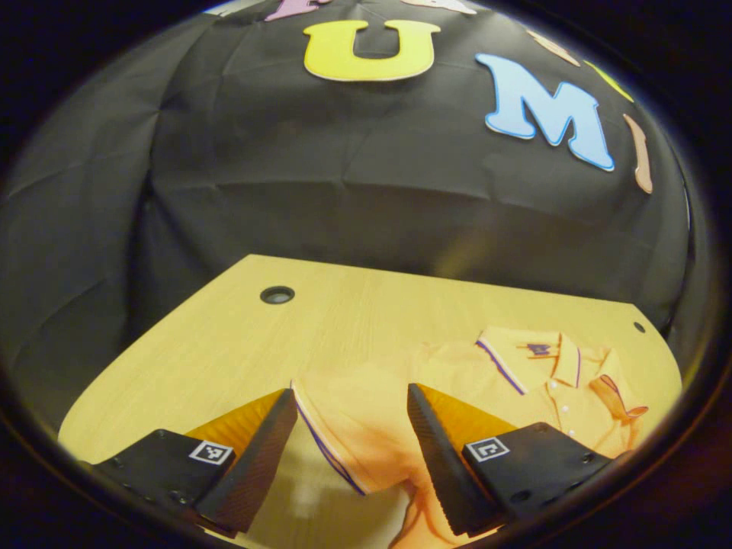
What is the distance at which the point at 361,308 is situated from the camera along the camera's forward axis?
1.095 ft

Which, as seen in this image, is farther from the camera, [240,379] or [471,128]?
[471,128]

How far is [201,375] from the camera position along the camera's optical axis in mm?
181

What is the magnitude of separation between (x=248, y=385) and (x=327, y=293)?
0.204m

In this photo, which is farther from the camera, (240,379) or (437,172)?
(437,172)

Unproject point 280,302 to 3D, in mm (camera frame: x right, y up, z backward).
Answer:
(-120, -44, -325)

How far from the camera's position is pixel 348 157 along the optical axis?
0.452 meters

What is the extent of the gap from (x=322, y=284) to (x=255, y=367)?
0.203 metres

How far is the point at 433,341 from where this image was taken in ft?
0.941

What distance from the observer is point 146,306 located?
1.923 ft

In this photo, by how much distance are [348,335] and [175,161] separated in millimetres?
680

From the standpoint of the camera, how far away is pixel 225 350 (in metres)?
0.222

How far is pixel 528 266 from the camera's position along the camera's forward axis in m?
0.501

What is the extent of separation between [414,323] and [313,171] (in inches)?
15.71

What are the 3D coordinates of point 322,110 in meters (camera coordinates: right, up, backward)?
(-0.084, 0.397, -0.404)

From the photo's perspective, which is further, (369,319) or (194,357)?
(369,319)

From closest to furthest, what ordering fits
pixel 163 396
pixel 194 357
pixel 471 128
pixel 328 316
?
pixel 163 396 → pixel 194 357 → pixel 328 316 → pixel 471 128

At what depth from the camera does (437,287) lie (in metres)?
0.417

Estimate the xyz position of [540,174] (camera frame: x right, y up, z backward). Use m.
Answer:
(0.397, 0.257, -0.402)

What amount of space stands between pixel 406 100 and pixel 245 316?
54.2cm

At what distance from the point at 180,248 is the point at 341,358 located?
0.628 metres

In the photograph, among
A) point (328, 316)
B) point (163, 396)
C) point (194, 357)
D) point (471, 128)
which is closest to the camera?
point (163, 396)

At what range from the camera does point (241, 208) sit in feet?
1.668
